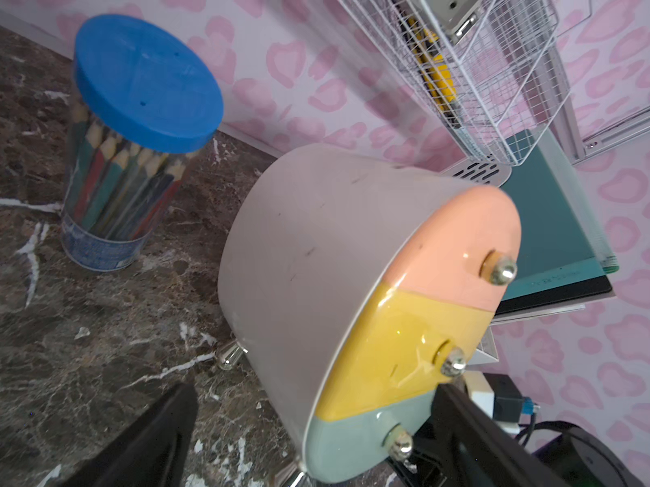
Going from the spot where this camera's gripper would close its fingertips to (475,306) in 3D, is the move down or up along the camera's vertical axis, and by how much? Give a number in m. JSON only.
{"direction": "up", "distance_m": 0.018}

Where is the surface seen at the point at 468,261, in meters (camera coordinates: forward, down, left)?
(0.133, 0.008, -0.068)

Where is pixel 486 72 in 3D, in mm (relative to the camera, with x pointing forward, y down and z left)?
(452, -261, -261)

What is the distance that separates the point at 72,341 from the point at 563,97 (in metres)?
0.705

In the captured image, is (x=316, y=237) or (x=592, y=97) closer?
(x=316, y=237)

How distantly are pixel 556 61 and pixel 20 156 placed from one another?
26.01 inches

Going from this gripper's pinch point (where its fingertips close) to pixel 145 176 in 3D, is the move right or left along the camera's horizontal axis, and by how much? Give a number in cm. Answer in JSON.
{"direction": "left", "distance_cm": 10.0}

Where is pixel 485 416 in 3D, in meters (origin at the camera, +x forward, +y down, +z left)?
(0.080, 0.046, -0.046)

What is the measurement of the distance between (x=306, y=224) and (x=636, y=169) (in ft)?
2.711

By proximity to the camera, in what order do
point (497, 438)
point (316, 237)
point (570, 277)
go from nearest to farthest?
point (497, 438)
point (316, 237)
point (570, 277)

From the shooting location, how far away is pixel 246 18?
320 mm

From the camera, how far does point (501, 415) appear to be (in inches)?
9.99

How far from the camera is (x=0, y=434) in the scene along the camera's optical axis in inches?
7.24

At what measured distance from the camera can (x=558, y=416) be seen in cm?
62.7

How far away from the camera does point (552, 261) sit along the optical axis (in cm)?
34.5

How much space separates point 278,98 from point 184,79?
0.295 m

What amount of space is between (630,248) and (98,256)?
2.986 feet

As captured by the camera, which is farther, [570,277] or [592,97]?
[592,97]

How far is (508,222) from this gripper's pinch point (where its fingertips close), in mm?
125

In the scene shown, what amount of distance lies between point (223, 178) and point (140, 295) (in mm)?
189

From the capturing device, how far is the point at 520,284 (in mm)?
367

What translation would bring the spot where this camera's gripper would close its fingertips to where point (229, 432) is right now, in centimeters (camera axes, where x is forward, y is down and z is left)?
(18.9, 13.6, 9.8)

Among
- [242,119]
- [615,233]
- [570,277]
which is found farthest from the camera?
[615,233]

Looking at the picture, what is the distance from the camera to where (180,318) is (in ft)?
0.953

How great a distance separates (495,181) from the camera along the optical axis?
44.6cm

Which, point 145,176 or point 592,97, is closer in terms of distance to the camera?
point 145,176

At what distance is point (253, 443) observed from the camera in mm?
297
